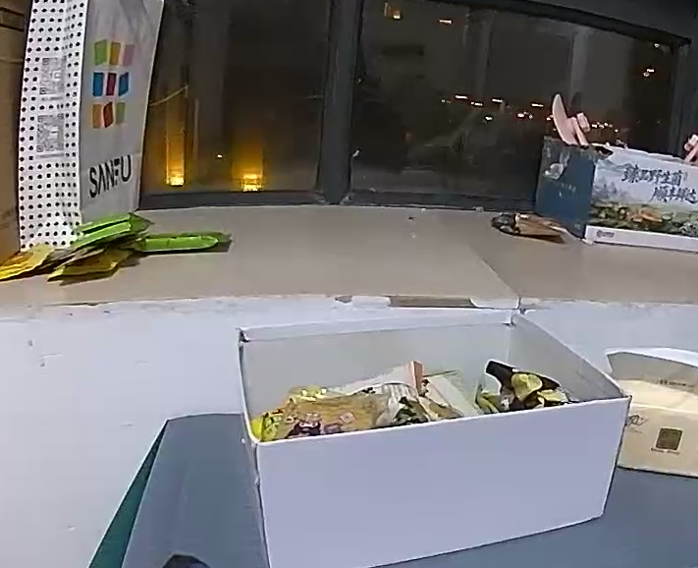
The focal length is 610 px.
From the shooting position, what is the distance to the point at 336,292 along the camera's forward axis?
24.78 inches

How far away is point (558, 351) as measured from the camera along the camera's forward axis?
53.4 cm

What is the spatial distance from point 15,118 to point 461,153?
0.800 metres

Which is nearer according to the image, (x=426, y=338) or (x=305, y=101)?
(x=426, y=338)

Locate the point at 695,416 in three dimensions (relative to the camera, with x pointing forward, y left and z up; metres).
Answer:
(0.492, -0.325, -0.118)

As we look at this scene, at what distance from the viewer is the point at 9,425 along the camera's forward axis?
0.628 m

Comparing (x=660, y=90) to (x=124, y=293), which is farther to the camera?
(x=660, y=90)

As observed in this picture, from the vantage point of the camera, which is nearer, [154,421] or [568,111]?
[154,421]

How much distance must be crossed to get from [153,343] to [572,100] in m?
0.923

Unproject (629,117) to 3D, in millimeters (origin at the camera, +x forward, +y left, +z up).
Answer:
(1136, -563, 368)

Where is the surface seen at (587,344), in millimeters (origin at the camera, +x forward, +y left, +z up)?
(647, -270, -65)

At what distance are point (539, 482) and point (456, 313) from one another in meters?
0.226

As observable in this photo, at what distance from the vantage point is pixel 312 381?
58.3 centimetres

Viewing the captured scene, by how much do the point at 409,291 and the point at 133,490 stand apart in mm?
395

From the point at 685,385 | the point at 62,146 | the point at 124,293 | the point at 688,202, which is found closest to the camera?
the point at 685,385

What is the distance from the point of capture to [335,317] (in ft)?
2.049

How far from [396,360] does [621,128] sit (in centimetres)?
84.6

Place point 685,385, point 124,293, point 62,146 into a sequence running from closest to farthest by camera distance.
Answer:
point 685,385
point 124,293
point 62,146

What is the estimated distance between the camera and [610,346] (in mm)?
652

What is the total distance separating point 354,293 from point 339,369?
0.088 metres

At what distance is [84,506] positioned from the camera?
66.4 cm

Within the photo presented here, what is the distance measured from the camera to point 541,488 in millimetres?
430

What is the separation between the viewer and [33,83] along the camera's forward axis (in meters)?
0.750
